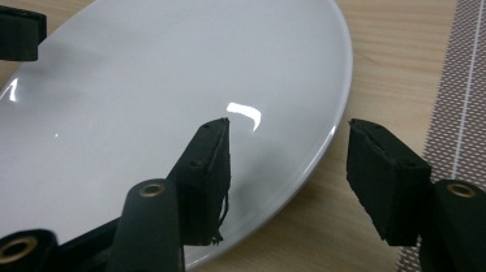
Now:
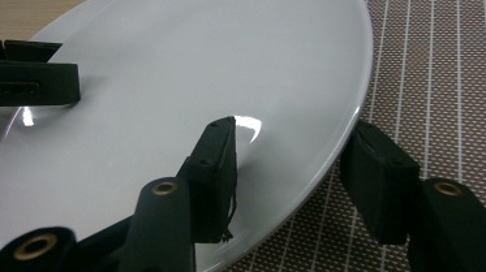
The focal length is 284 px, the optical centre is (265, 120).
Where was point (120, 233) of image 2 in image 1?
on the gripper
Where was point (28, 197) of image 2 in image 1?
hidden
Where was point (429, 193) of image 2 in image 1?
on the gripper
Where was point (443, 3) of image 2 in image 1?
out of view
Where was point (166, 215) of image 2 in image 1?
on the gripper
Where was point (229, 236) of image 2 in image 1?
on the gripper
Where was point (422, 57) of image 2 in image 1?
out of view
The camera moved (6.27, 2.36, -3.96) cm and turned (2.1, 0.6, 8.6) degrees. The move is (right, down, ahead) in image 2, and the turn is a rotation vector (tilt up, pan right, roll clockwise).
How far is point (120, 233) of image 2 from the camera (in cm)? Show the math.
In image 1: it moves with the camera, so can't triangulate
Depth by eye ≈ 6.5 cm
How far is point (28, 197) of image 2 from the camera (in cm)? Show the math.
In image 1: hidden, so can't triangulate
Depth by eye ≈ 14.3 cm
